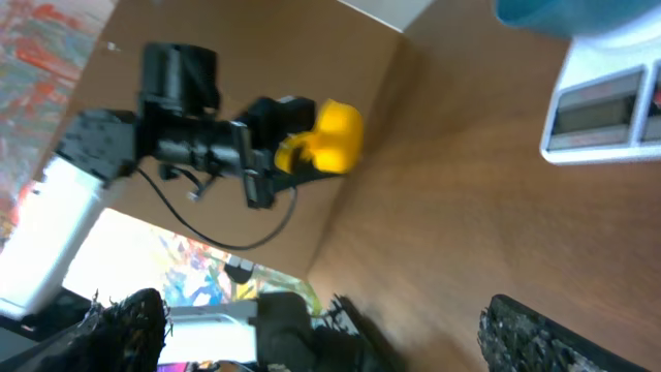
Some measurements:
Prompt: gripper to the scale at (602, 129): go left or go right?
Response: For the scale at (602, 129), it's right.

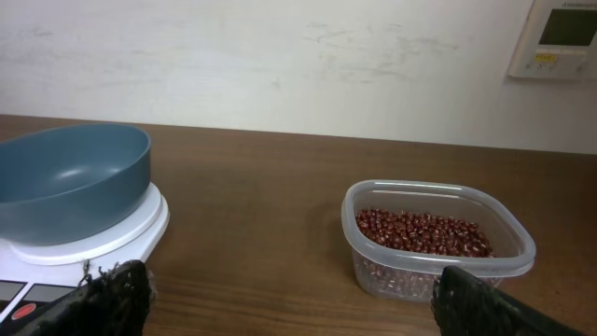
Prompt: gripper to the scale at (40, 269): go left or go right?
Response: For the scale at (40, 269), it's left.

